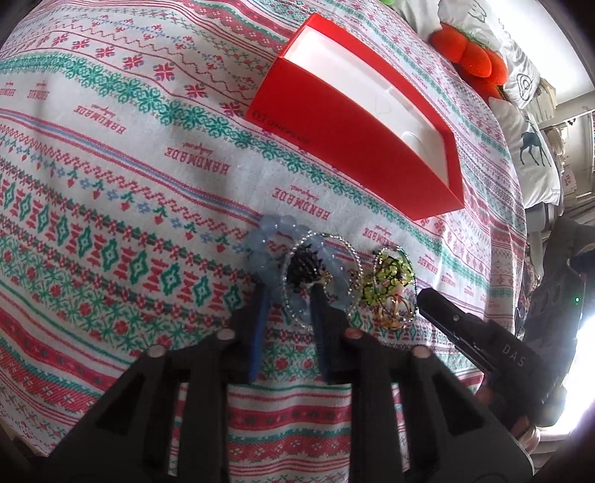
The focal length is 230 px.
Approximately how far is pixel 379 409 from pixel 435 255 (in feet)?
0.653

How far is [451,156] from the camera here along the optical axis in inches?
6.62

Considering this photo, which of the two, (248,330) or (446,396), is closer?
(446,396)

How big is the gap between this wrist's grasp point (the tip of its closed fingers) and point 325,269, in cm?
2.9

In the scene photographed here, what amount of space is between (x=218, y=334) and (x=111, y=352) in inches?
2.29

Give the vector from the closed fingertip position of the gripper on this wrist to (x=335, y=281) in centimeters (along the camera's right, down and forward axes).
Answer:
(3.1, -0.5, 1.3)

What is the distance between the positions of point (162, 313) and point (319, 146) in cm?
13.4

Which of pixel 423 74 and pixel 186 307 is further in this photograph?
pixel 423 74

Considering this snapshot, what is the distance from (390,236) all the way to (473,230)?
23.0 cm

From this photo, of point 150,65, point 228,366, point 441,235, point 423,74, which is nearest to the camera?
point 228,366

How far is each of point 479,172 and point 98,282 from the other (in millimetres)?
543

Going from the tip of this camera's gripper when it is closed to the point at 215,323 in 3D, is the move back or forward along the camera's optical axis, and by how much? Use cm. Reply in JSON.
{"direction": "back", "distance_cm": 2.6}

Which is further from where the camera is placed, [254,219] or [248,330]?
[254,219]

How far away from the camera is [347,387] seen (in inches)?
4.75

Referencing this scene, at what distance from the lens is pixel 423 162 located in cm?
12.2

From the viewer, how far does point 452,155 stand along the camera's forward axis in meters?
0.167

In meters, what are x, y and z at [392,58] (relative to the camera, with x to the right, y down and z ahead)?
(0.155, -0.259, 0.237)

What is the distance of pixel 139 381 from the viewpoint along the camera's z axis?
5.3 centimetres

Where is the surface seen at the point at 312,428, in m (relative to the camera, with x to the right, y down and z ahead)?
(0.016, 0.125, 0.108)

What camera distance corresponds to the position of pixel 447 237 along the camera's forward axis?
0.214 meters

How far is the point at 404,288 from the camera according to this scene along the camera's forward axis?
17.3cm

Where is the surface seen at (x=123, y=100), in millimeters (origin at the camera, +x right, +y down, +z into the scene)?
(-97, -80, 92)

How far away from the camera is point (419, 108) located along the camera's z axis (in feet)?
0.539

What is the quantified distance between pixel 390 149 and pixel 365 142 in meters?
0.016

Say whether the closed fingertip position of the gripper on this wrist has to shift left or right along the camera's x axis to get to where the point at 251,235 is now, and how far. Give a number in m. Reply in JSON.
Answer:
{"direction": "left", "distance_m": 0.019}

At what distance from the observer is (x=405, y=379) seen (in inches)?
2.38

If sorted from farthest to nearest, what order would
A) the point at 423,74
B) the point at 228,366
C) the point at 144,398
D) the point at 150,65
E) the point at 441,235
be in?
the point at 423,74 > the point at 441,235 > the point at 150,65 > the point at 228,366 > the point at 144,398
